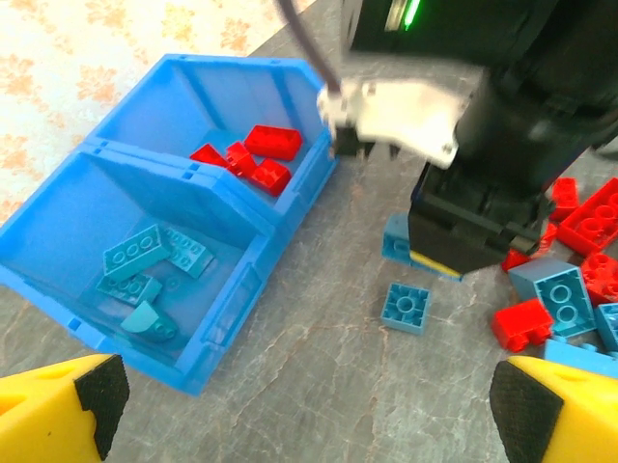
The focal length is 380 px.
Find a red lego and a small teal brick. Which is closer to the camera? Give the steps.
Red lego: at (280, 144), depth ≈ 44.2 cm
Small teal brick: at (147, 248), depth ≈ 38.0 cm
Depths: 38.0 < 44.2
Closer: small teal brick
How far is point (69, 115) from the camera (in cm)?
50.5
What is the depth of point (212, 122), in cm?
52.1
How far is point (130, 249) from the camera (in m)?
0.384
